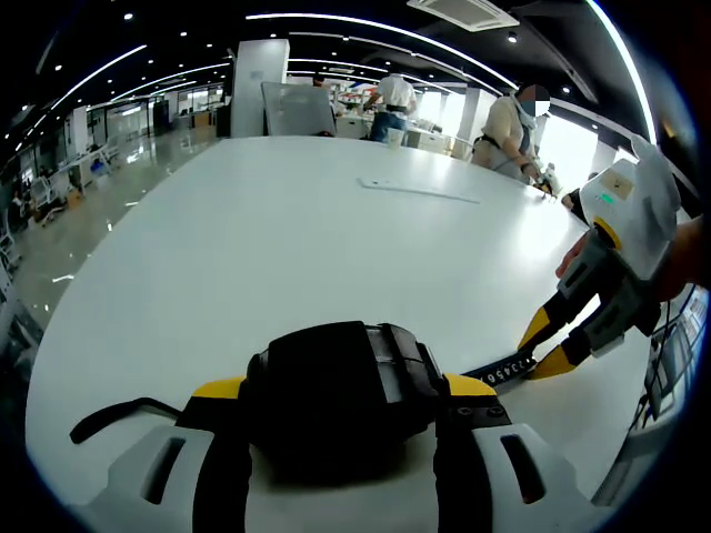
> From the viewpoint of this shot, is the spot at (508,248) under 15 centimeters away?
no
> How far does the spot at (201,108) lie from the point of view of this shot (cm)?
312.5
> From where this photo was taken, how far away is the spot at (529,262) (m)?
0.335
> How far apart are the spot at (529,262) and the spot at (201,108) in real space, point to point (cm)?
548.8
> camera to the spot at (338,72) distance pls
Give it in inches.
160.4
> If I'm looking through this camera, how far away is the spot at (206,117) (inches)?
122.4
